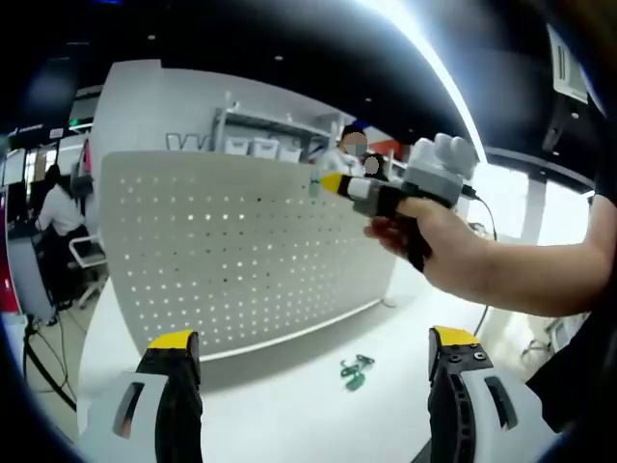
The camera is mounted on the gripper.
**Question:** Q: distance between the surface at (386, 269) and the surface at (416, 345)?
(a) 92.5 cm (b) 48.8 cm (c) 13.6 cm (d) 25.8 cm
**Answer:** d

**Question:** What distance separates the surface at (292, 267) from the camera?
(a) 176.3 cm (b) 81.7 cm (c) 37.8 cm (d) 380.8 cm
**Answer:** c

**Question:** I need to know which of the surface at (411, 78) and the surface at (386, 269) is farther from the camera.
(a) the surface at (411, 78) (b) the surface at (386, 269)
**Answer:** a

**Question:** Which is farther from the spot the photo was taken from, the surface at (239, 129) or the surface at (138, 279)?
(a) the surface at (138, 279) (b) the surface at (239, 129)
**Answer:** b

**Question:** Please report the distance between the lens and the surface at (416, 345).
(a) 26.8 cm (b) 42.7 cm
**Answer:** b

**Question:** For this image, determine the depth of the surface at (418, 207).
(a) 1.9 cm (b) 8.5 cm (c) 4.1 cm (d) 17.8 cm
**Answer:** d

**Question:** What's the straight distance from the surface at (292, 267) over to the surface at (418, 207)?
(a) 25.9 cm (b) 18.4 cm
**Answer:** a

